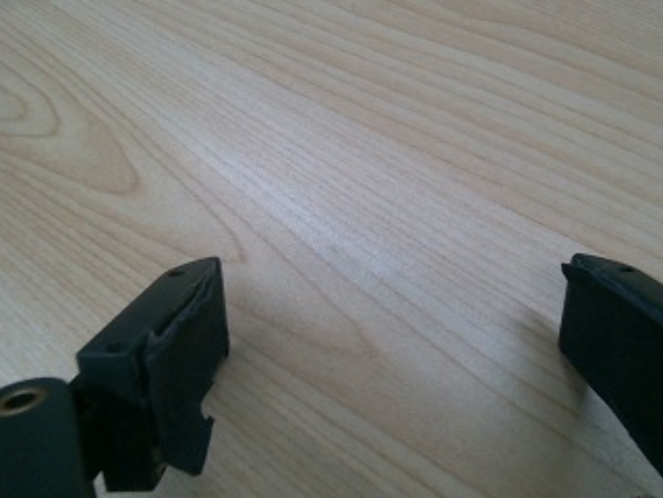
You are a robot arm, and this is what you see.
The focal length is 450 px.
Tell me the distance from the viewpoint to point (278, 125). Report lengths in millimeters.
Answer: 139
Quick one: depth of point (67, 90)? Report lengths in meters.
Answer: 0.151
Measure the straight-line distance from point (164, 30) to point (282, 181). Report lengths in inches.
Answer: 3.3
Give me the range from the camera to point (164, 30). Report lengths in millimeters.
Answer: 164
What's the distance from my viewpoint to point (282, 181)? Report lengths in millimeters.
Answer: 129
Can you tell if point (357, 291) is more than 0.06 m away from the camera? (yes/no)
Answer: Yes
